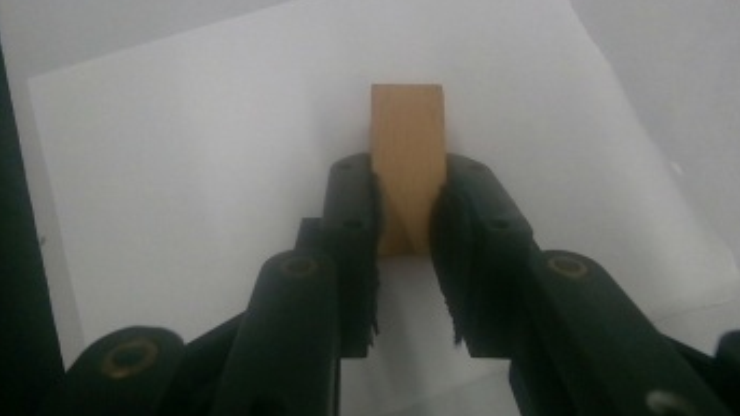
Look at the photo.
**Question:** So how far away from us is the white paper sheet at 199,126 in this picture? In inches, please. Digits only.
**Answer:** 4.7

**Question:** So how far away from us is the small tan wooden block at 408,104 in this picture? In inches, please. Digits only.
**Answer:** 3.7

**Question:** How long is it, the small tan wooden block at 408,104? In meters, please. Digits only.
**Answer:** 0.033

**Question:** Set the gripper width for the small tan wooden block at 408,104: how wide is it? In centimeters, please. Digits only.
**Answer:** 1.4

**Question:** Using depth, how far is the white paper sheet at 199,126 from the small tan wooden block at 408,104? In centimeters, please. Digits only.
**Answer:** 5.7

